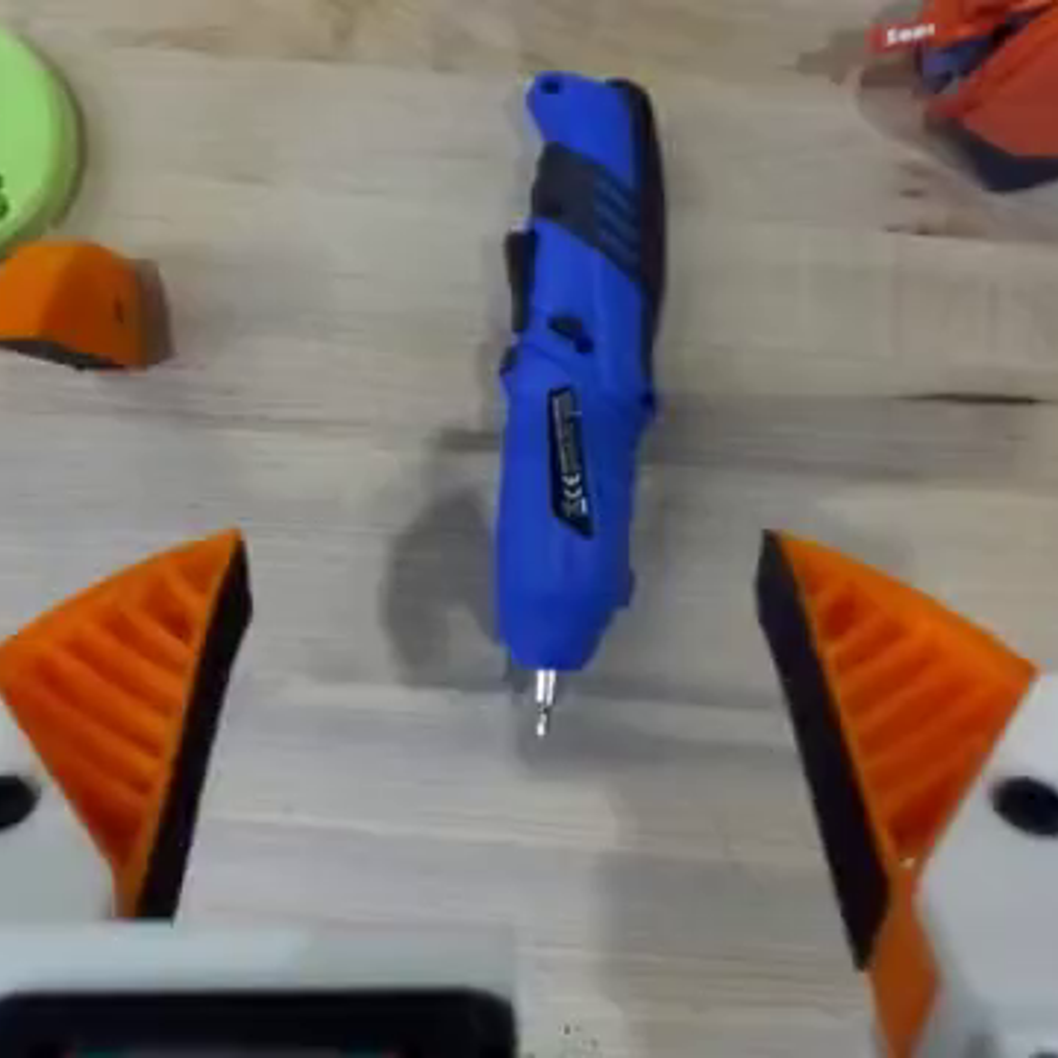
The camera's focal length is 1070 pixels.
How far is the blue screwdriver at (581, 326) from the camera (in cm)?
35.8
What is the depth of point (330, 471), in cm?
39.8
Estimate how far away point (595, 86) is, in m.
0.358
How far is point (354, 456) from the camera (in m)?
0.398
